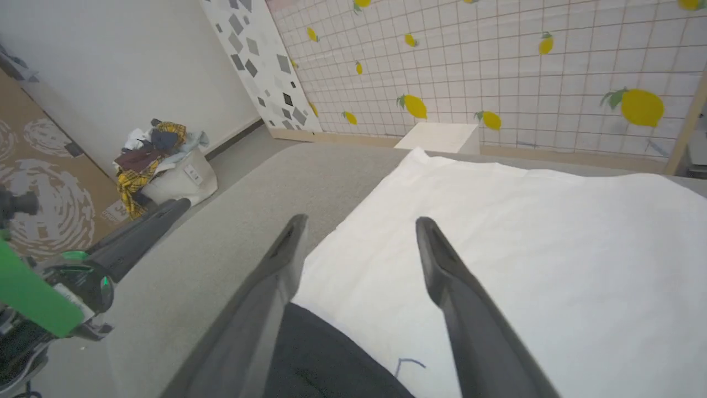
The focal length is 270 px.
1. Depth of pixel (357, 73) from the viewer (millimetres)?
1038 millimetres, roughly.
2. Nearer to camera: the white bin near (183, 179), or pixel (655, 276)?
Pixel (655, 276) is nearer.
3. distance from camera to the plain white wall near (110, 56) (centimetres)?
About 133.6 centimetres.
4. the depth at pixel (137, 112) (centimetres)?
That's 146.6 centimetres.
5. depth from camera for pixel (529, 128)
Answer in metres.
It's 0.773 metres away.
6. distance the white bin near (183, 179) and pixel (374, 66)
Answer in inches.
I get 42.6 inches.
